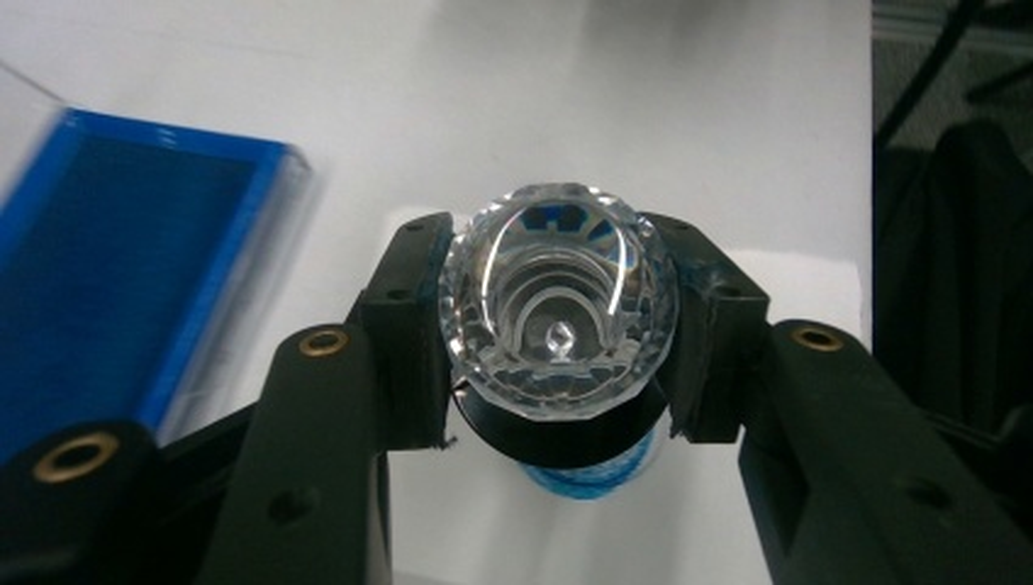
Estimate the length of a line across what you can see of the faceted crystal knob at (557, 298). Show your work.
True size ≈ 4.4 cm
Opposite edges: (557, 184), (557, 418)
Size in pixels = 418 - 184 = 234 px
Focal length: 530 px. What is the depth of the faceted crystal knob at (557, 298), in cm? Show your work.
Distance = focal length * true size / size in pixels = 530 * 4.4 / 234 = 10.0 cm
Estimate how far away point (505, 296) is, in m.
0.099
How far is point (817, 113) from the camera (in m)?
0.185
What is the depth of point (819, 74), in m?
0.191
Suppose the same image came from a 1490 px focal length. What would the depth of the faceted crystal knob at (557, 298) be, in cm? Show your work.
Distance = focal length * true size / size in pixels = 1490 * 4.4 / 234 = 28.0 cm
